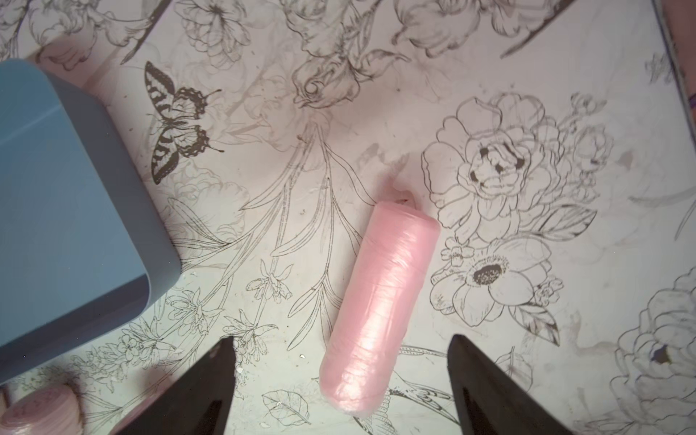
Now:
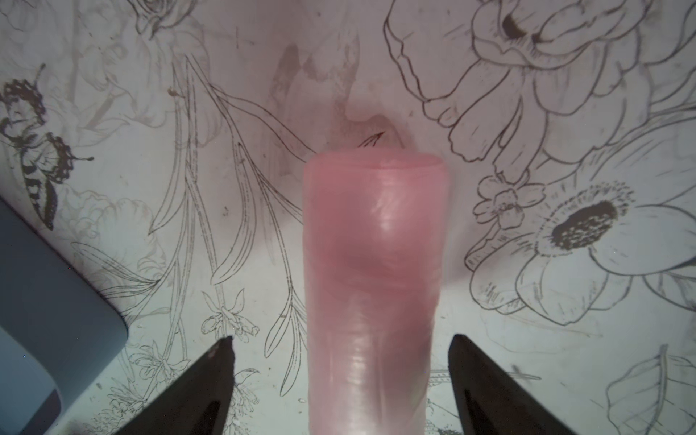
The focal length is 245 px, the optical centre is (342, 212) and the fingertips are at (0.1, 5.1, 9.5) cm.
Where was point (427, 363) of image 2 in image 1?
[402, 337]
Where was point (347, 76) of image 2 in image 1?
[398, 167]
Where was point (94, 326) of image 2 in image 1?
[156, 267]
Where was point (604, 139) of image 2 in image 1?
[501, 235]
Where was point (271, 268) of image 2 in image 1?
[318, 255]
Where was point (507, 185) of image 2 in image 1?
[458, 244]
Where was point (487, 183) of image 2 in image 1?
[450, 240]
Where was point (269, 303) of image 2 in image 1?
[307, 278]
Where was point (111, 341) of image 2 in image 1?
[162, 282]
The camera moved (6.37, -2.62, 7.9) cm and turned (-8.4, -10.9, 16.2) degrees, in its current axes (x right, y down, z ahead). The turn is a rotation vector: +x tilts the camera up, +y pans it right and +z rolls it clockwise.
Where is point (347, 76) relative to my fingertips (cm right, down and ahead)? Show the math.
Match in image 1: (398, 167)
Lens distortion: small
Without the rotation = (398, 167) rotated by (8.4, 10.9, -16.2) degrees = (431, 102)
Shift in x = 431 - 347 = 84 px
Pixels from centre = 431 - 342 = 89 px
Depth = (focal length * move right - pixels from centre * move ahead) / shift = (245 * 6.37 - 89 * 7.9) / 84 = (1560.65 - 703.1) / 84 = 857.55 / 84 = 10.2 cm
Right of the camera ~ 0.2 cm
Down from the camera ~ -5.3 cm
From the fingertips = (right, down, depth) - fingertips = (0.2, -5.3, 10.2) - (0.1, 5.1, 9.5) = (0.1, -10.4, 0.7) cm
Is that point where the fingertips would close? no
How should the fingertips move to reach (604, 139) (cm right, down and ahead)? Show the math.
Match in image 1: (501, 235)
Lens distortion: small
Without the rotation = (501, 235) rotated by (8.4, 10.9, -16.2) degrees = (574, 140)
Shift in x = 574 - 604 = -30 px
Pixels from centre = 574 - 342 = 232 px
Depth = (focal length * move right - pixels from centre * move ahead) / shift = (245 * 6.37 - 232 * 7.9) / (-30) = (1560.65 - 1832.8) / (-30) = -272.15 / (-30) = 9.1 cm
Right of the camera ~ 9.8 cm
Down from the camera ~ -2.5 cm
From the fingertips = (right, down, depth) - fingertips = (9.8, -2.5, 9.1) - (0.1, 5.1, 9.5) = (9.7, -7.6, -0.4) cm
Is that point where the fingertips would close? no
